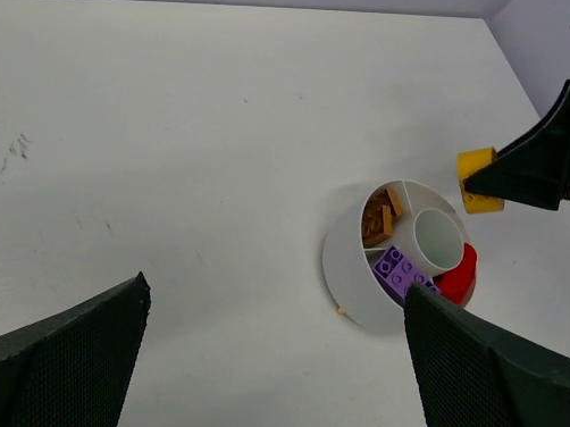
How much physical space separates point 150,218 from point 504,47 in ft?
2.70

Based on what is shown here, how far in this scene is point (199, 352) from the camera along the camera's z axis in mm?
396

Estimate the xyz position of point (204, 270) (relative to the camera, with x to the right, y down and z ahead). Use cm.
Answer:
(-7.7, 5.6, 42.9)

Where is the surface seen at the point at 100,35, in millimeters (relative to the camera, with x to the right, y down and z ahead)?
(-197, -190, 484)

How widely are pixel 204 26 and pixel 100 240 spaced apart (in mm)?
305

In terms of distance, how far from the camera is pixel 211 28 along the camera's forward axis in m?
0.56

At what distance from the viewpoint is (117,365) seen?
0.12 metres

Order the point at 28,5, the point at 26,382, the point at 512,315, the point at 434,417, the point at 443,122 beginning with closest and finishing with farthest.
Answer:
the point at 26,382 < the point at 434,417 < the point at 28,5 < the point at 512,315 < the point at 443,122

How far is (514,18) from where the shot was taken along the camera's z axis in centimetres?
87.9

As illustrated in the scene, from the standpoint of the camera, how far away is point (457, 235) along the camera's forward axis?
43.4 centimetres

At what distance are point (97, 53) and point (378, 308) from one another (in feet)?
1.27

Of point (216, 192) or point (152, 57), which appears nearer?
point (216, 192)

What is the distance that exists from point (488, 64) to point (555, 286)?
1.397 feet

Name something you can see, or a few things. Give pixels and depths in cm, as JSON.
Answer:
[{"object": "tiny pale crumb", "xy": [341, 311], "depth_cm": 47.1}]

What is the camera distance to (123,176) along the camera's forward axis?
0.43 meters

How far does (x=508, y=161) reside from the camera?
0.39m

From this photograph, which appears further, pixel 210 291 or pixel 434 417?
pixel 210 291

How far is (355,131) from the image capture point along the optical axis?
60.0 centimetres
